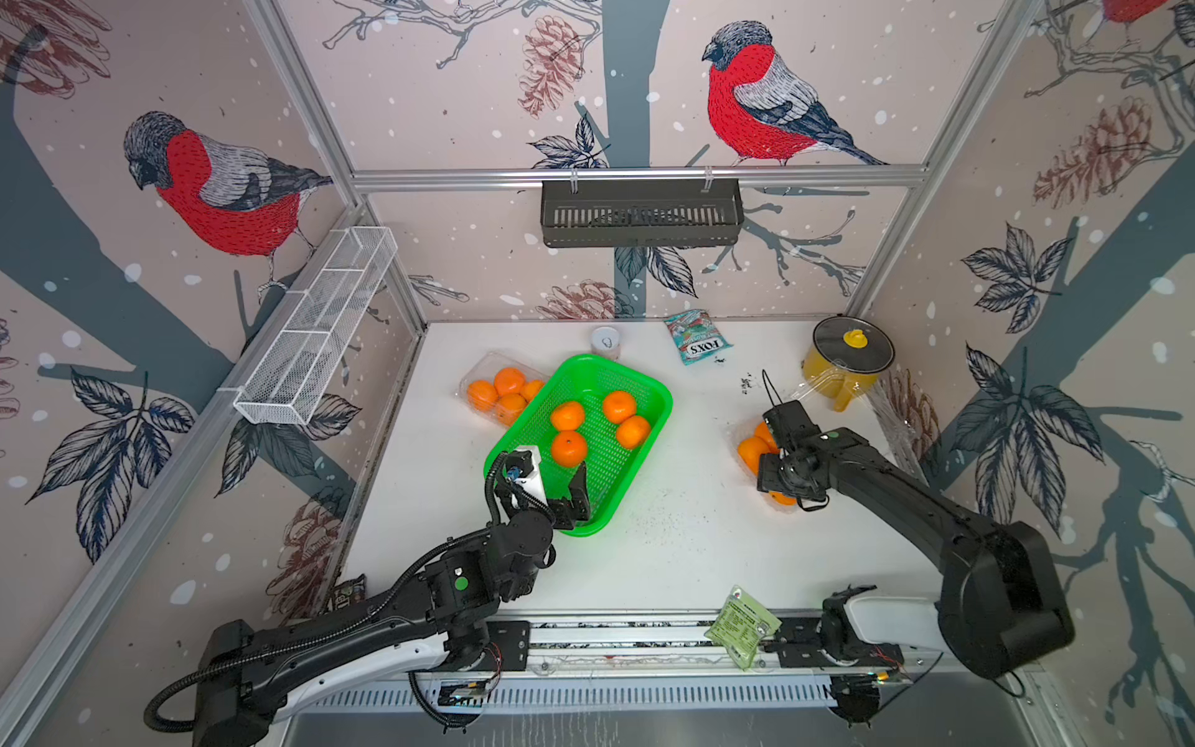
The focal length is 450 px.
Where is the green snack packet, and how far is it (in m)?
(740, 629), 0.754 m
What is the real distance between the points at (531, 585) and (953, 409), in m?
0.837
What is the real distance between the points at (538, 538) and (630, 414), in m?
0.474
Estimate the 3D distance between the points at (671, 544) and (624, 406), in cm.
29.3
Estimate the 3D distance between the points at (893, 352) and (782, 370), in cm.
23.7
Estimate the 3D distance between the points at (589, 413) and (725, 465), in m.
0.320
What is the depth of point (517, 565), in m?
0.540
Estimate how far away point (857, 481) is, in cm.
56.7
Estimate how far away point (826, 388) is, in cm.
97.6
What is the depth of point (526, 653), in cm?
73.9
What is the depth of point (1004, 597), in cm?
41.6
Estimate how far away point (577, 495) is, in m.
0.668
